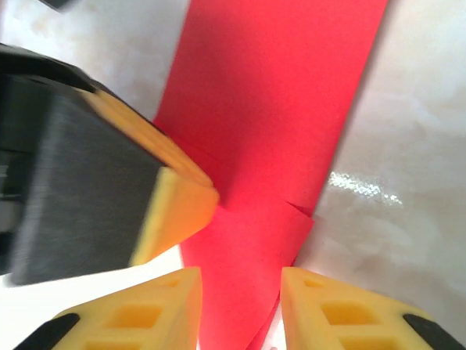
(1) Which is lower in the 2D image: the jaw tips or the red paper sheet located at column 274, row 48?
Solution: the jaw tips
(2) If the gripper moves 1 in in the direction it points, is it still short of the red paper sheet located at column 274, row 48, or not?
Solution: yes
